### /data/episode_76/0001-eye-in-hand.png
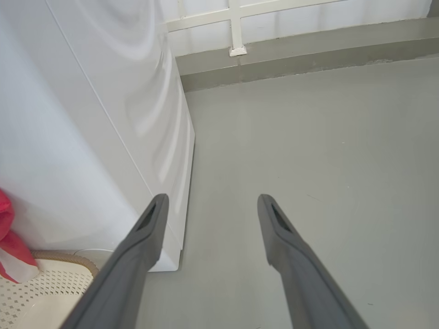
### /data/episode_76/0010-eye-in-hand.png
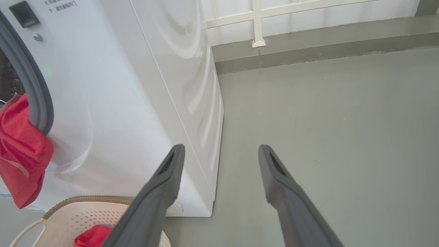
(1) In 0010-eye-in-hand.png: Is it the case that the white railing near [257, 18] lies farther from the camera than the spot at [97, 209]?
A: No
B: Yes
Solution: B
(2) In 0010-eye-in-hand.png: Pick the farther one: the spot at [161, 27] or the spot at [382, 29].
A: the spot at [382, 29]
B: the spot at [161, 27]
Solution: A
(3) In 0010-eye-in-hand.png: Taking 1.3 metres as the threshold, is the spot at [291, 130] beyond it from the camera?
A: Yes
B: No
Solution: B
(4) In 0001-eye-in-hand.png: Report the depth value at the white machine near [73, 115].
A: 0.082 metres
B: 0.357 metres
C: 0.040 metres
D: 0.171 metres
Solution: D
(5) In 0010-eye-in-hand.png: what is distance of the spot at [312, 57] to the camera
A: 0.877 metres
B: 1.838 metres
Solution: A
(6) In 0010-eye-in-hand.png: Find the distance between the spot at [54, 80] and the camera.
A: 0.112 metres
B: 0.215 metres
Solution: B
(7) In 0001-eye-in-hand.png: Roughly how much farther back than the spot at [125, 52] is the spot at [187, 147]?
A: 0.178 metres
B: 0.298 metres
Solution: B
